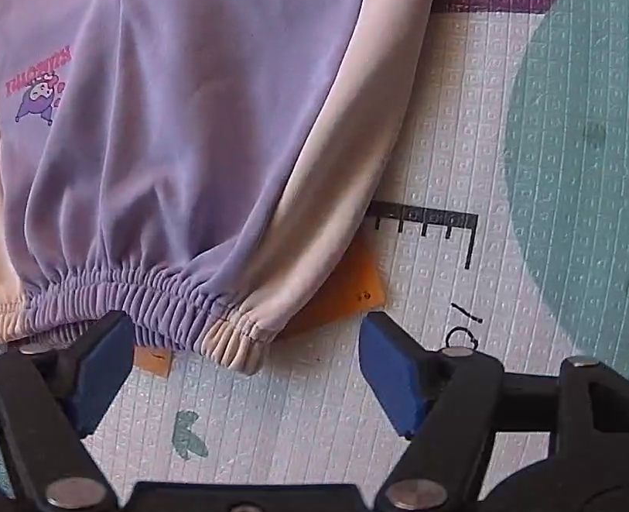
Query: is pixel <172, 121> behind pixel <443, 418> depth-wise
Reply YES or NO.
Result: YES
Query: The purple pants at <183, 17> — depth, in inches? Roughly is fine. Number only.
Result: 10
